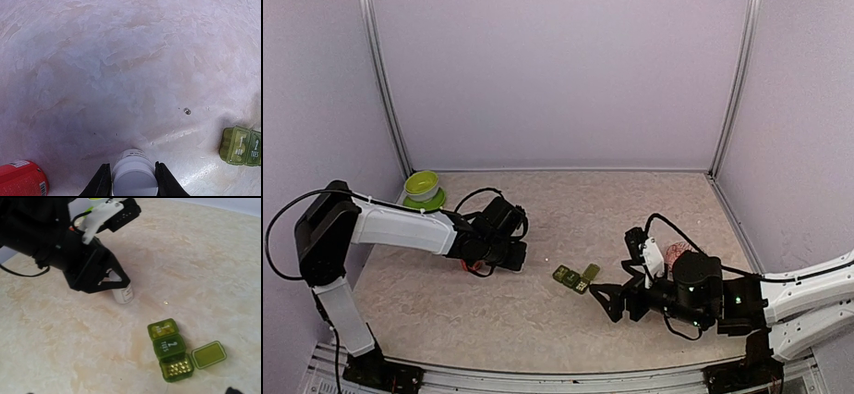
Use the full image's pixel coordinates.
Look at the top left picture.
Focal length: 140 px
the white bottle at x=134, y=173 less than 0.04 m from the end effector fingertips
Yes.
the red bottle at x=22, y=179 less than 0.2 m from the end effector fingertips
Yes.
